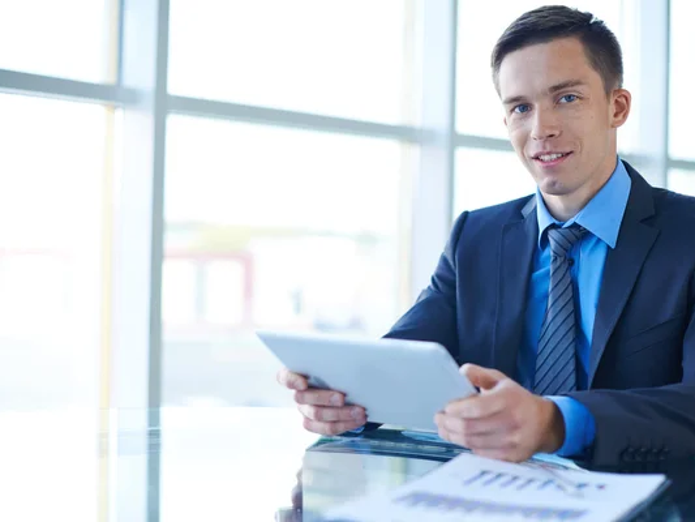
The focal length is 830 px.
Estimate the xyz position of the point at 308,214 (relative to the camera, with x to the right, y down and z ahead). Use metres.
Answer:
(-0.18, -0.22, 3.92)

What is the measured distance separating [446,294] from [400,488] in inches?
42.8

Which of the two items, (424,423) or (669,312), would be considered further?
(669,312)

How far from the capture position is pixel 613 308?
172 centimetres

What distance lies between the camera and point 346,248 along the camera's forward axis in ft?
13.3

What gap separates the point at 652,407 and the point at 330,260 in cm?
276

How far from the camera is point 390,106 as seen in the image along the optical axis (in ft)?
13.6

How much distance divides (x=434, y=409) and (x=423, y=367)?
13 centimetres

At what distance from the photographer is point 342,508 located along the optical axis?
0.97m

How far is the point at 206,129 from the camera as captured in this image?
3.58 meters

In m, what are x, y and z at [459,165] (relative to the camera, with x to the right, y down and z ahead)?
(0.57, -0.49, 4.23)

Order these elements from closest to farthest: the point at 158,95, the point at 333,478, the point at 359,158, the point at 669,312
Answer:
the point at 333,478 → the point at 669,312 → the point at 158,95 → the point at 359,158

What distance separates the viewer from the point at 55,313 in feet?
11.0

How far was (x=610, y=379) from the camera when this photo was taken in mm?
1722

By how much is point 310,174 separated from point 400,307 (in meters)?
0.89

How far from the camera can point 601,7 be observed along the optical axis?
488cm

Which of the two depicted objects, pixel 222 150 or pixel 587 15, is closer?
pixel 587 15

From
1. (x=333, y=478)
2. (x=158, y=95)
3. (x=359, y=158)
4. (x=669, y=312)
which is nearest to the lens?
(x=333, y=478)

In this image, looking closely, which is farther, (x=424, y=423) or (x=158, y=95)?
(x=158, y=95)

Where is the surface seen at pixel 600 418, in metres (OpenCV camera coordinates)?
(0.39, 0.24, 1.27)

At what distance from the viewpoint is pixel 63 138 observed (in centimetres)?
328

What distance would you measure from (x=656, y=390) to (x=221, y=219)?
257 cm

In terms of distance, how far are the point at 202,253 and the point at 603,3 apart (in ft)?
9.52
